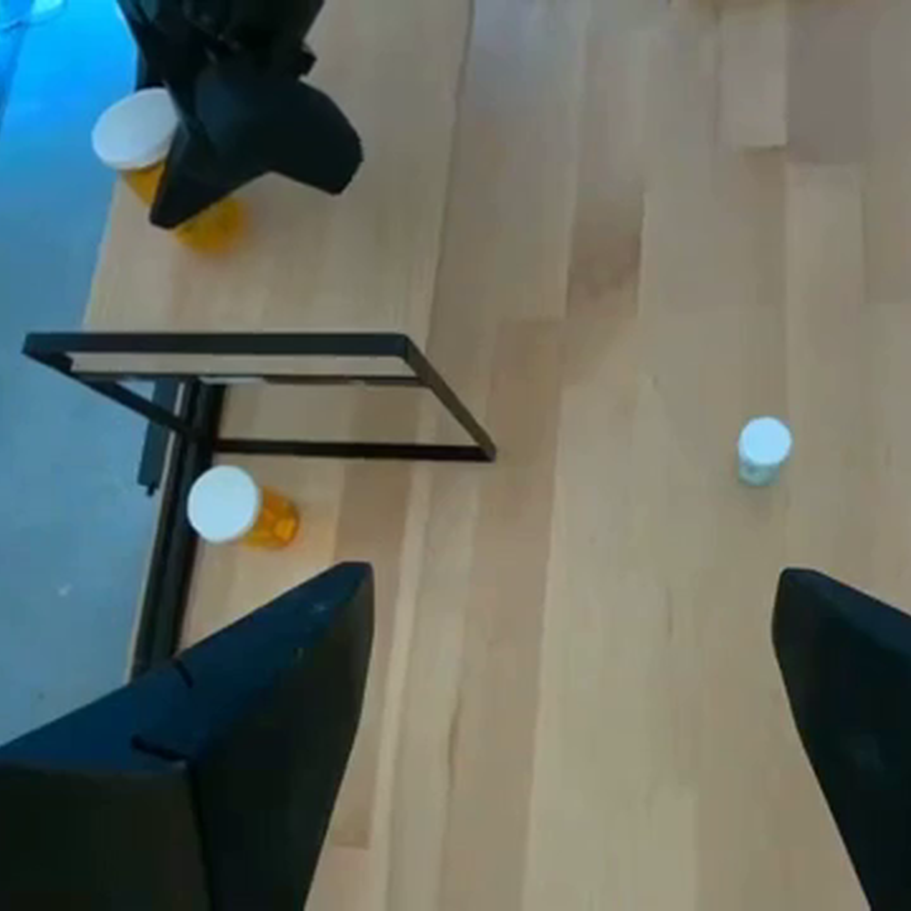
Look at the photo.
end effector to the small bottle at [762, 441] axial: 32 cm
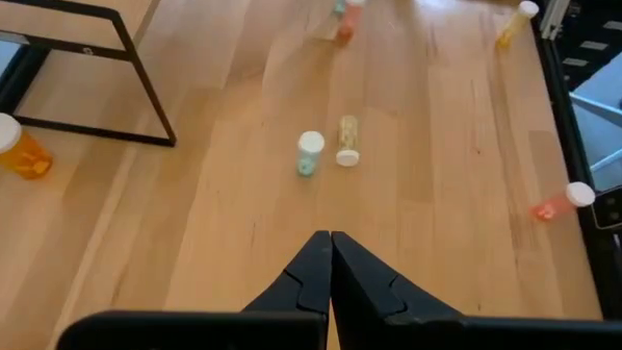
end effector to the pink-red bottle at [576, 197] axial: 24 cm
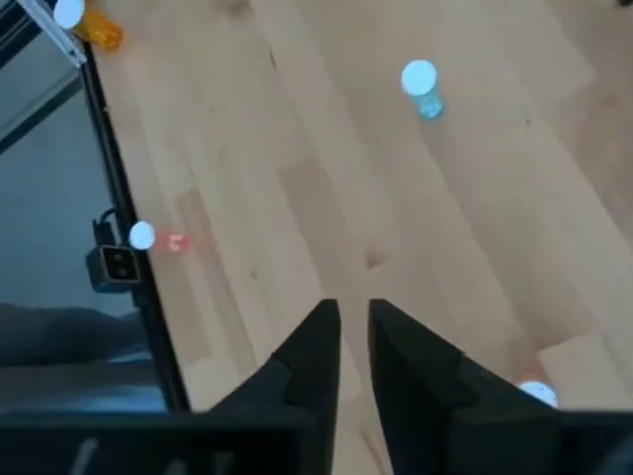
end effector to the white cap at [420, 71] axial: 27 cm
